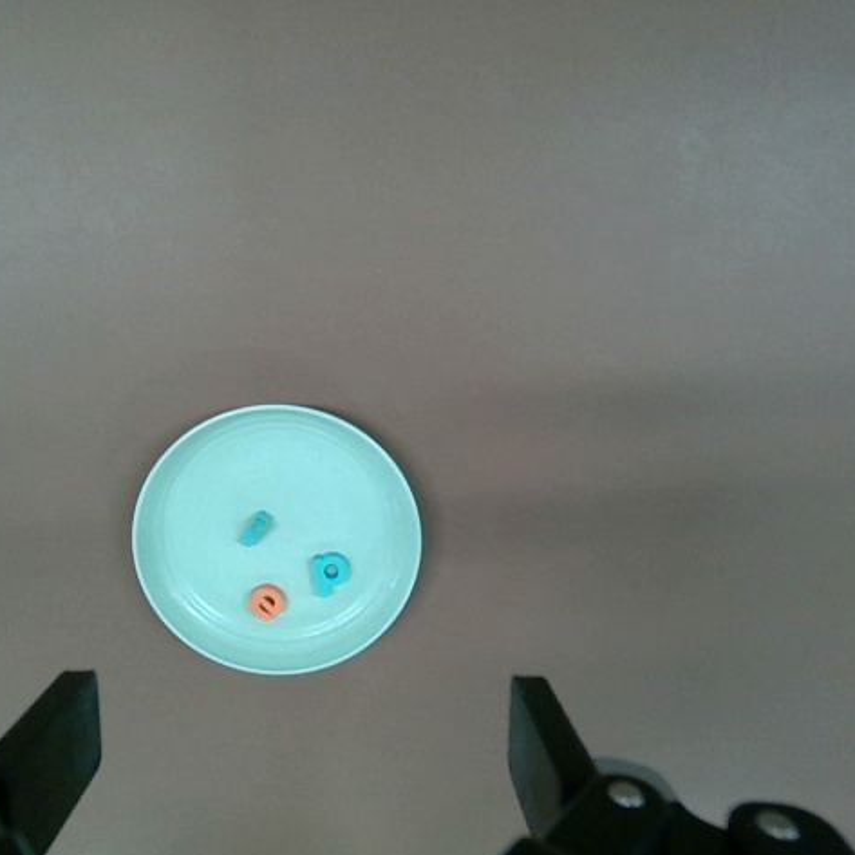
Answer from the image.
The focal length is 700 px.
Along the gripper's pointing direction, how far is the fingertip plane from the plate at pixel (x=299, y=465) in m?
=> It's 0.331 meters.
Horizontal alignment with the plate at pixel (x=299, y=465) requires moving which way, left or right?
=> Pretty sure it's left.
